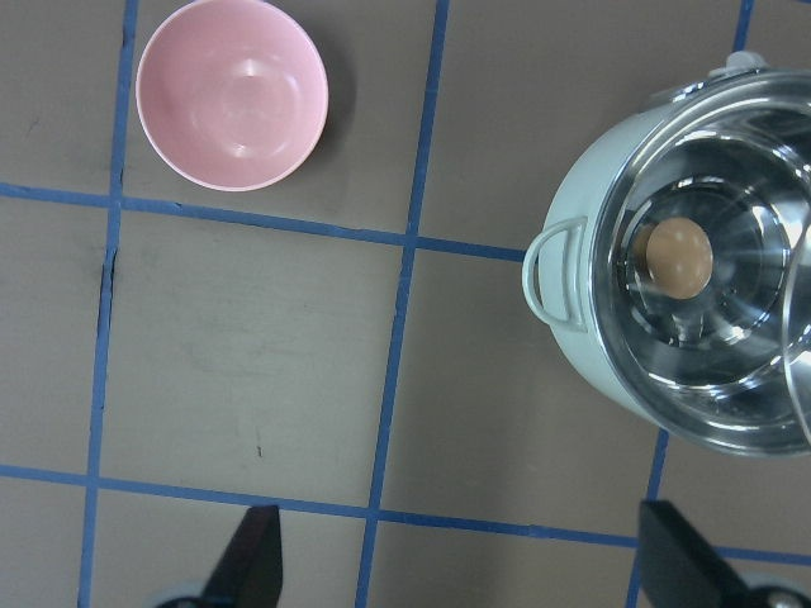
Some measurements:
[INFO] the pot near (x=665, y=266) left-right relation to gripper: Right.
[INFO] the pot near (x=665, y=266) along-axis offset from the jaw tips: 27.3 cm.
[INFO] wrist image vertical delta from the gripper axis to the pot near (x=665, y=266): 5.8 cm up.
